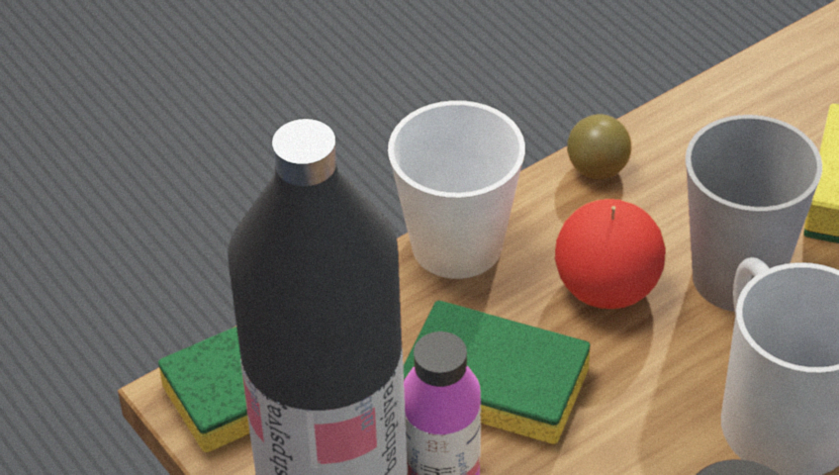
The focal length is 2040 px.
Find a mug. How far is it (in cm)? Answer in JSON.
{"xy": [773, 391], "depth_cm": 118.1}
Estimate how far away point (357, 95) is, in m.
2.531
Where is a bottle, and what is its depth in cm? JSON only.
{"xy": [319, 319], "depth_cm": 102.5}
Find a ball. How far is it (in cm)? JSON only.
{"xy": [599, 146], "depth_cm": 137.6}
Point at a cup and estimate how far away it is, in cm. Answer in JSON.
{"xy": [456, 164], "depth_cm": 136.0}
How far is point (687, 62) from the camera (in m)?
2.561
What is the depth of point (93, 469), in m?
2.147
